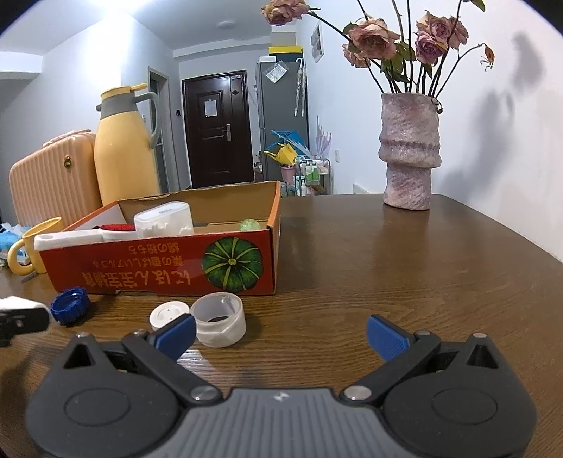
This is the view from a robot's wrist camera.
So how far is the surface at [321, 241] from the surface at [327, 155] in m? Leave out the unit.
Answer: 1.88
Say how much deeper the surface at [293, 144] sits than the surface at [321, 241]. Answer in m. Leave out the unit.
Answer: 1.89
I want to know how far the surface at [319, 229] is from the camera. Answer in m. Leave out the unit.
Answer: 0.42
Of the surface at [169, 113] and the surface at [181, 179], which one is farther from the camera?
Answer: surface at [181, 179]
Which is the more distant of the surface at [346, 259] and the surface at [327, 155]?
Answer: surface at [327, 155]
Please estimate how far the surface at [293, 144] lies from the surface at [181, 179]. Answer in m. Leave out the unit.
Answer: 2.66
